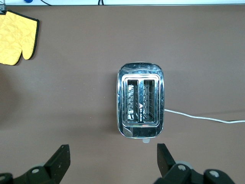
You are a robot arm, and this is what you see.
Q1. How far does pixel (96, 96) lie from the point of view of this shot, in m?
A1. Around 0.658 meters.

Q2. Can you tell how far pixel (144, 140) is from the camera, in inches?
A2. Maybe 20.9 inches.

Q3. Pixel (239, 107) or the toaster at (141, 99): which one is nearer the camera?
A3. The toaster at (141, 99) is nearer the lens.

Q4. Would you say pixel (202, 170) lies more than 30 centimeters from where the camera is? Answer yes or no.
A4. yes

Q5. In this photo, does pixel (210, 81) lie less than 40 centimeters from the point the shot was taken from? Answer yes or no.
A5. no

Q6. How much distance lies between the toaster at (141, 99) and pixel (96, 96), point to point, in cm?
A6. Somewhere around 24.9 centimeters.

